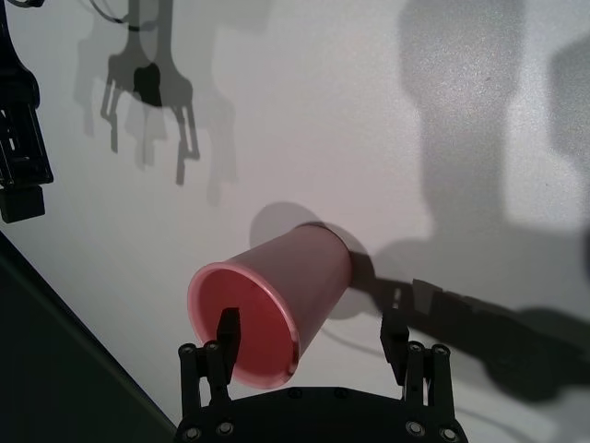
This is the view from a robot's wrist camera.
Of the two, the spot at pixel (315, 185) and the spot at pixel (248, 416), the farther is the spot at pixel (315, 185).
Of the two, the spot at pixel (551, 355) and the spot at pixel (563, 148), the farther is the spot at pixel (551, 355).
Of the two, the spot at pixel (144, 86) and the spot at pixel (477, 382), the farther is the spot at pixel (144, 86).
